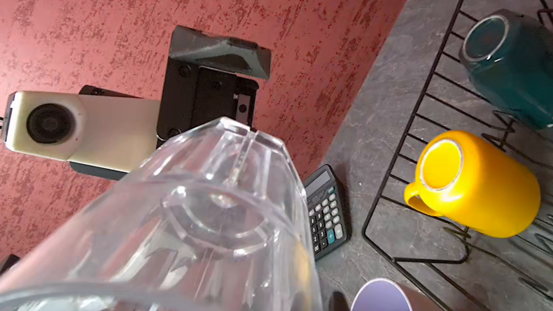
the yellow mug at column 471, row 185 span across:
0.07 meters
